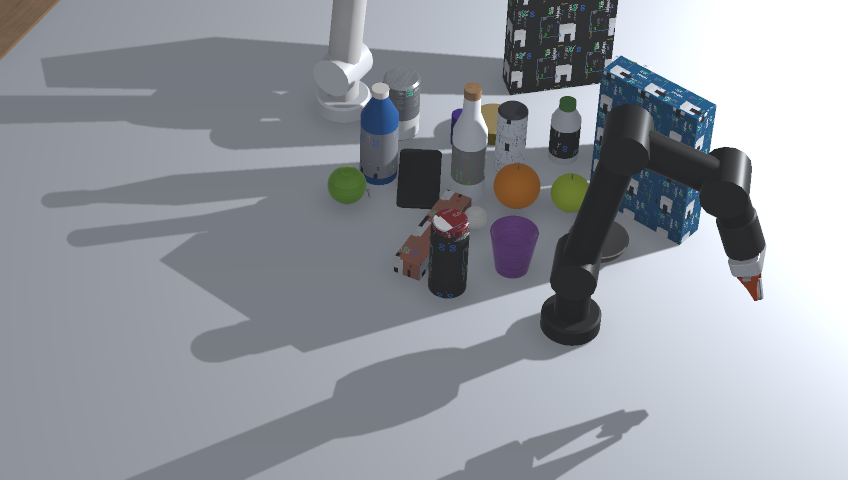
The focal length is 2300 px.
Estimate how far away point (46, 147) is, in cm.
407.6
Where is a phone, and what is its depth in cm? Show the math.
Position in the image: (419, 178)
Opposite edges: (398, 177), (439, 180)
Span in the image = √((439 - 398)² + (180 - 177)²) = 41 px
Real span ≈ 7.2 cm
Distance = focal length × real span / span in the image = 2300 × 7.2 / 41 = 403.9 cm
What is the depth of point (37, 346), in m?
3.709
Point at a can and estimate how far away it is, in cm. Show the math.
Position in the image: (510, 134)
Opposite edges: (509, 163), (513, 101)
Span in the image = √((513 - 509)² + (163 - 101)²) = 62 px
Real span ≈ 11.2 cm
Distance = focal length × real span / span in the image = 2300 × 11.2 / 62 = 415.5 cm
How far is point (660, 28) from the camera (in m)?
4.393
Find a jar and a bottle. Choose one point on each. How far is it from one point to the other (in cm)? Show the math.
Jar: pixel (448, 253), depth ≈ 374.6 cm
Bottle: pixel (379, 137), depth ≈ 395.6 cm
Difference across the image ≈ 23.0 cm
Depth difference = 395.6 - 374.6 = 21.0 cm
Straight-line distance = √(difference across the image² + depth difference²) = √(23.0² + 21.0²) = 31.1 cm
